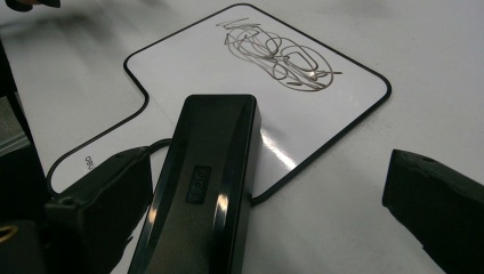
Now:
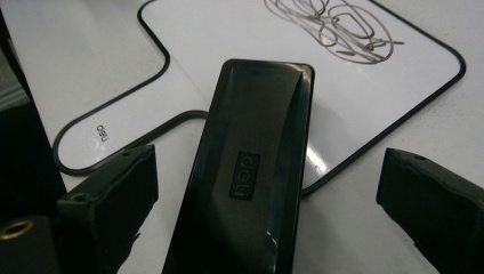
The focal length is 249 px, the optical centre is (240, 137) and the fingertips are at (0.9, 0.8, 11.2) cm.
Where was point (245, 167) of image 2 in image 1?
[199, 178]
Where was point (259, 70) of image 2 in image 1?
[212, 101]
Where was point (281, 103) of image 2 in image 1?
[228, 126]
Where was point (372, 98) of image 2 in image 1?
[315, 119]
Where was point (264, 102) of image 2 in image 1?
[215, 126]
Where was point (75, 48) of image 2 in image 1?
[71, 94]
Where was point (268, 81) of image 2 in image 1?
[219, 110]
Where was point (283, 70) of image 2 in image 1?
[231, 100]
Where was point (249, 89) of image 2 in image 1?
[204, 117]
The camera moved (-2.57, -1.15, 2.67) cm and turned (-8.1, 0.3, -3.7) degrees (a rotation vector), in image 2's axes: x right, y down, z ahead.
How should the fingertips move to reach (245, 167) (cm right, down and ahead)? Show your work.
In image 1: (199, 178)
Lens distortion: small
Corrected for the turn = (199, 178) rotated by (8.1, -0.3, 3.7) degrees = (197, 140)
Disparity in x = 197 - 245 = -48 px
Pixels from centre = 197 - 240 = -43 px
Depth = (focal length * move right - pixels from centre * move ahead) / disparity = (249 * (-2.57) - (-43) * 2.67) / (-48) = (-639.93 - (-114.81)) / (-48) = -525.12 / (-48) = 10.9 cm
Right of the camera = (x - centre x) * depth / focal length = (245 - 240) * 10.9 / 249 = 0.2 cm
Down from the camera = (y - centre y) * depth / focal length = (167 - 137) * 10.9 / 249 = 1.3 cm
Offset = (right, down, depth) - fingertips = (0.2, 1.3, 10.9) - (0.9, 0.8, 11.2) = (-0.7, 0.5, -0.3) cm
If I closed now, would that point be between the fingertips? yes
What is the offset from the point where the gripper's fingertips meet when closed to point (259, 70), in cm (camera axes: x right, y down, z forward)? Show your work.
In image 1: (212, 101)
Lens distortion: small
Corrected for the turn = (212, 101) rotated by (8.1, -0.3, 3.7) degrees = (213, 62)
Disparity in x = 213 - 259 = -46 px
Pixels from centre = 213 - 240 = -27 px
Depth = (focal length * move right - pixels from centre * move ahead) / disparity = (249 * (-2.57) - (-27) * 2.67) / (-46) = (-639.93 - (-72.09)) / (-46) = -567.84 / (-46) = 12.3 cm
Right of the camera = (x - centre x) * depth / focal length = (259 - 240) * 12.3 / 249 = 0.9 cm
Down from the camera = (y - centre y) * depth / focal length = (70 - 137) * 12.3 / 249 = -3.3 cm
Offset = (right, down, depth) - fingertips = (0.9, -3.3, 12.3) - (0.9, 0.8, 11.2) = (0.0, -4.1, 1.1) cm
If I closed now, would that point be between the fingertips? no
